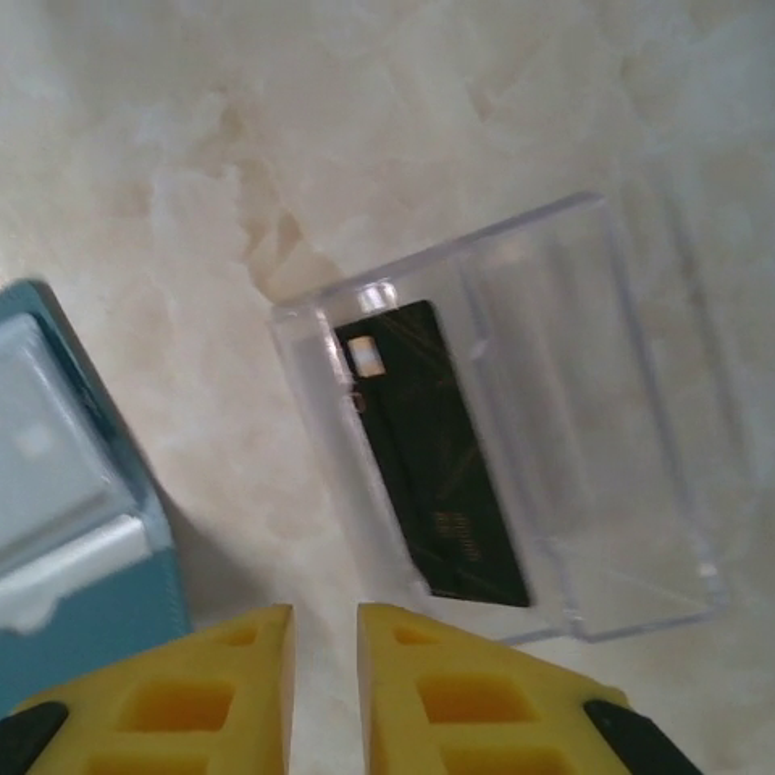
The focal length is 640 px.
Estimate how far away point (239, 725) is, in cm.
6.0
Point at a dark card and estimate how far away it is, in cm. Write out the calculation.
Location: (439, 460)
Edge pixels: (380, 314), (476, 600)
Apparent span = √((476 - 380)² + (600 - 314)²) = 302 px
Real span ≈ 8.4 cm
Distance from the camera = focal length × real span / apparent span = 640 × 8.4 / 302 = 17.8 cm
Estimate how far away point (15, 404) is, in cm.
19.7
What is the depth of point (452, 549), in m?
0.177
